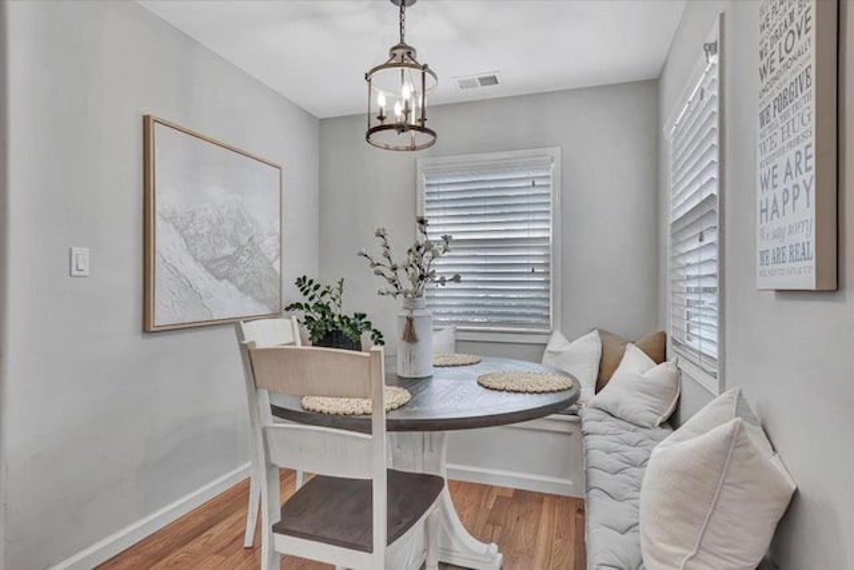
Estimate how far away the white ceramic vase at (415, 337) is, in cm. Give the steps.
Endpoints: (415, 297), (415, 378)
True span ≈ 33.3 cm
Span in the image = 378 - 297 = 81 px
Focal length ≈ 480 px
Distance from the camera = focal length × true span / span in the image = 480 × 33.3 / 81 = 197.3 cm
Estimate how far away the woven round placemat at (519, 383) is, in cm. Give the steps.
Endpoints: (477, 381), (573, 383)
True span ≈ 37.0 cm
Span in the image = √((573 - 477)² + (383 - 381)²) = 96 px
Distance from the camera = focal length × true span / span in the image = 480 × 37.0 / 96 = 185.0 cm
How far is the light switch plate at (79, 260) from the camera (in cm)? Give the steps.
Endpoints: (79, 246), (79, 277)
True span ≈ 12.4 cm
Span in the image = 277 - 246 = 31 px
Distance from the camera = focal length × true span / span in the image = 480 × 12.4 / 31 = 192.0 cm
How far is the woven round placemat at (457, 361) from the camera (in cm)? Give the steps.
Endpoints: (432, 361), (481, 359)
True span ≈ 23.8 cm
Span in the image = √((481 - 432)² + (361 - 359)²) = 49 px
Distance from the camera = focal length × true span / span in the image = 480 × 23.8 / 49 = 233.1 cm
